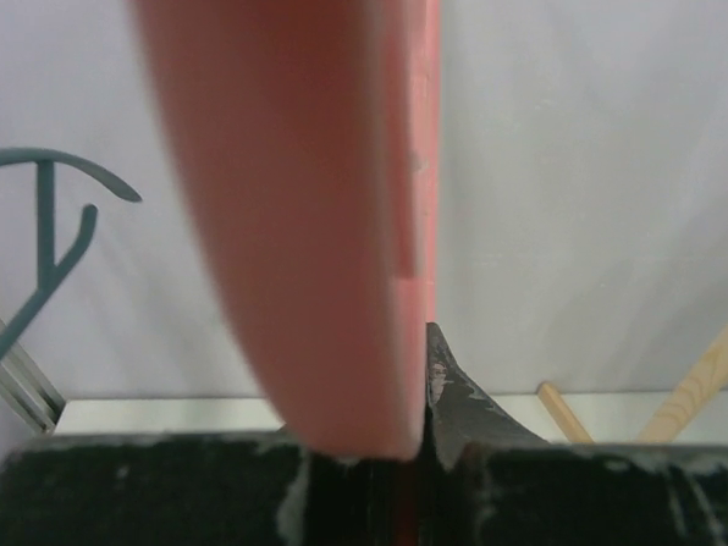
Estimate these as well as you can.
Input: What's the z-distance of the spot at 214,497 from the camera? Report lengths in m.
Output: 0.033 metres.
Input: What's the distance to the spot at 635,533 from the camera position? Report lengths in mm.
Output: 30 millimetres.
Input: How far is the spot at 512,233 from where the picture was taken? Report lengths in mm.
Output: 463 millimetres.
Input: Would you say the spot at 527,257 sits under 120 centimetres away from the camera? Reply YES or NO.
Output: YES.
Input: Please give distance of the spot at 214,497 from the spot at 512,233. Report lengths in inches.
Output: 17.9 inches.
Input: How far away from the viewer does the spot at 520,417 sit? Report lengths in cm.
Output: 62.6 centimetres.
